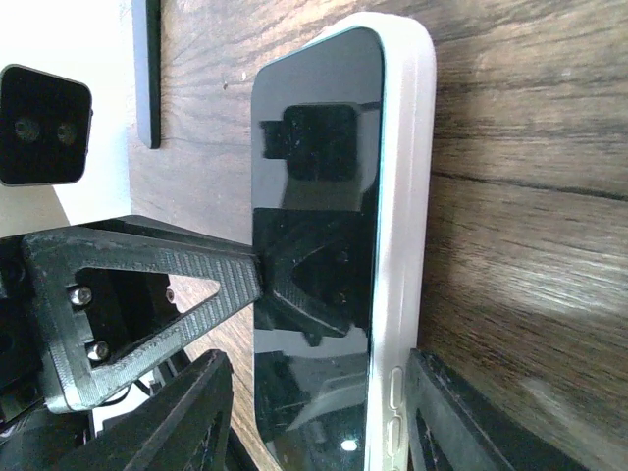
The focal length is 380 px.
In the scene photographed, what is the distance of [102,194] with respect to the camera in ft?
1.825

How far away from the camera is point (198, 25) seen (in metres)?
0.234

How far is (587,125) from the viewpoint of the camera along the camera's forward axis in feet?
0.225

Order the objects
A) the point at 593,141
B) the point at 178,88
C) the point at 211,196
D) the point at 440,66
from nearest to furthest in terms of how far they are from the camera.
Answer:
the point at 593,141
the point at 440,66
the point at 211,196
the point at 178,88

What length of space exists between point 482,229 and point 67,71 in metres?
0.593

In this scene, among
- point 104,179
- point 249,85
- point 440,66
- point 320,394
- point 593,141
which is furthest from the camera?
point 104,179

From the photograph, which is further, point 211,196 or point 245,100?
point 211,196

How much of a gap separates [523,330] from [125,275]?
0.150m

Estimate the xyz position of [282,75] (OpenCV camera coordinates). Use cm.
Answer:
(-0.9, -4.9, 11.6)

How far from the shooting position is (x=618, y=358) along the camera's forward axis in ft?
0.224

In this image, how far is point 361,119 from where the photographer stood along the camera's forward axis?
88 mm

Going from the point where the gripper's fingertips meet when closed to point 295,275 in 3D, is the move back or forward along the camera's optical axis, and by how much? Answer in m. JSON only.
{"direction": "forward", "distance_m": 0.026}

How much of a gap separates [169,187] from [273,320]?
236 millimetres

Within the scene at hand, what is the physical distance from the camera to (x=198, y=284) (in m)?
0.316

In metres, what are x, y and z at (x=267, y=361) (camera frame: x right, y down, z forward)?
(-0.017, 0.047, 0.142)

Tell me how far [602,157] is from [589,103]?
1.0cm

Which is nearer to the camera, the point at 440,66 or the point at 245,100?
the point at 440,66

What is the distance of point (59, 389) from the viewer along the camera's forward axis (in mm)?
131

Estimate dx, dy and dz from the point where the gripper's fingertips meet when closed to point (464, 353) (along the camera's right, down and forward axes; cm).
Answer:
(3.7, -0.5, 0.0)

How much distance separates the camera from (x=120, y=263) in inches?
5.14

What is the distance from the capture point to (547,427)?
0.080m

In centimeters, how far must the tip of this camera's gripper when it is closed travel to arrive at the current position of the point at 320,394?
2.3

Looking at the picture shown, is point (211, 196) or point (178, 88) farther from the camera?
point (178, 88)

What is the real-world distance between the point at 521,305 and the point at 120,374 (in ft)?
0.423

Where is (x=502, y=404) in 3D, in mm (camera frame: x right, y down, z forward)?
(44, 39, 88)

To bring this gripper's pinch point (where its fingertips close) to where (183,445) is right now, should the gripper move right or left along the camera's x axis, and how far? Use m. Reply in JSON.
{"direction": "left", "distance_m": 0.024}

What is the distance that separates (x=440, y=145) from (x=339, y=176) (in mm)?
26
